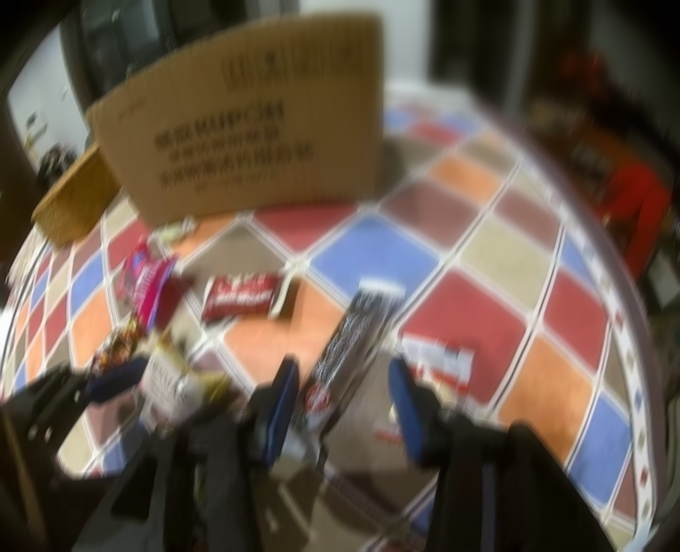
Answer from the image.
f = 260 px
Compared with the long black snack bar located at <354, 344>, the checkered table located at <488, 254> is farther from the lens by 46 millimetres.
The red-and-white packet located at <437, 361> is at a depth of 129 millimetres.
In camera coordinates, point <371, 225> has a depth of 192 millimetres.
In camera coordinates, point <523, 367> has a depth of 127 millimetres.
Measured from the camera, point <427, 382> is 119 millimetres away.
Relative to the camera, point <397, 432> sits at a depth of 112 millimetres.
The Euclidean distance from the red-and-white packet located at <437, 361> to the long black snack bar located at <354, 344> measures 46 millimetres.
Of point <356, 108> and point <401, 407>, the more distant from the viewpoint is point <356, 108>.
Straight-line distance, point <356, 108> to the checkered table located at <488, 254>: 138 millimetres.
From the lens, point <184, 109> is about 117 millimetres away.
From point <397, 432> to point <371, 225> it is 143 millimetres.
